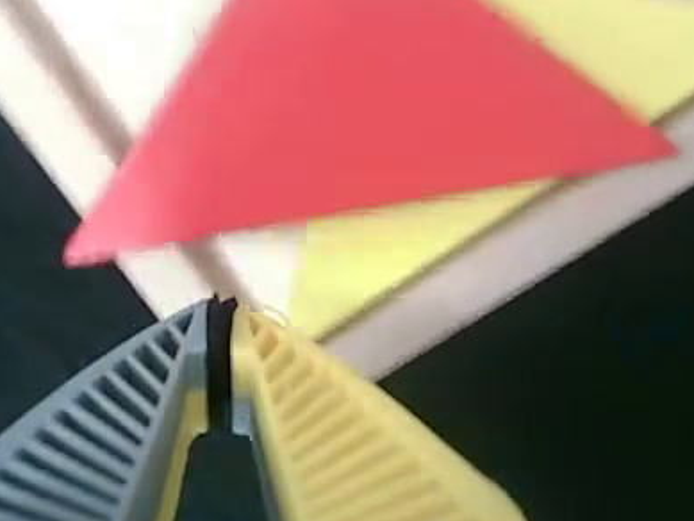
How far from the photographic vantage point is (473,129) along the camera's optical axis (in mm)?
134

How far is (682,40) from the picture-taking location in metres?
0.14

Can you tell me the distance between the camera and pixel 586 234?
147 millimetres

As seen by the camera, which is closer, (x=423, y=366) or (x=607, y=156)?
(x=607, y=156)

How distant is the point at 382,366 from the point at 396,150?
0.04 meters

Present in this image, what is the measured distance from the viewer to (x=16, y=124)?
13.1cm

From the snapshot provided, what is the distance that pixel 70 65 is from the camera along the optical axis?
0.13 meters

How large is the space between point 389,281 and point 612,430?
0.179ft

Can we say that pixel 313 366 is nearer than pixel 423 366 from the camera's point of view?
Yes

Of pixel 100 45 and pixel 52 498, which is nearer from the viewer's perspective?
pixel 52 498

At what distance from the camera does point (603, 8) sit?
13.6cm

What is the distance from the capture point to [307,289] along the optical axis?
5.76 inches

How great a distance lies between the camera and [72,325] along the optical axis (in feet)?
0.49

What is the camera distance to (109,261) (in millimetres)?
146

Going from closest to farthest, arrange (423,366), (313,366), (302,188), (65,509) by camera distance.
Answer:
(65,509) → (313,366) → (302,188) → (423,366)

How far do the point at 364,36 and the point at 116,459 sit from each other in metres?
0.07

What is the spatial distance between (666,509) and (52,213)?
0.13 meters

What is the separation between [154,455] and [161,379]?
1.6 cm

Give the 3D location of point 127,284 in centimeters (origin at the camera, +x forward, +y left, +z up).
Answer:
(14.7, 4.0, -0.5)

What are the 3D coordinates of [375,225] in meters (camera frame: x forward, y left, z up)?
(0.144, -0.005, 0.006)

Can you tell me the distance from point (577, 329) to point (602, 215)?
0.02 m

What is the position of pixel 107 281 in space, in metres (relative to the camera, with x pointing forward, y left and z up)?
(0.146, 0.044, -0.004)

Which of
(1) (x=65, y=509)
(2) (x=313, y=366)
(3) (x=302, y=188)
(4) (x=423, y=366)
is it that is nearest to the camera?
(1) (x=65, y=509)
